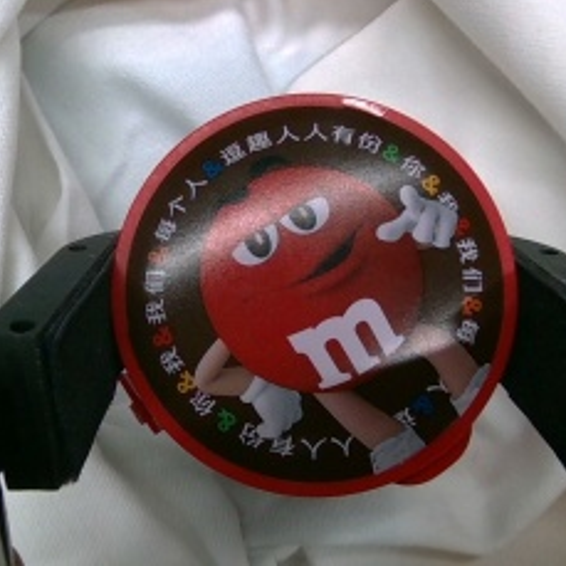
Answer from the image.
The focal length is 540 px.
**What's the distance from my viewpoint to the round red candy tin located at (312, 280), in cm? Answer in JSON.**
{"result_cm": 8.6}

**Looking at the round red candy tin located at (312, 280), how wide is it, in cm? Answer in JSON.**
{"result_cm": 6.5}

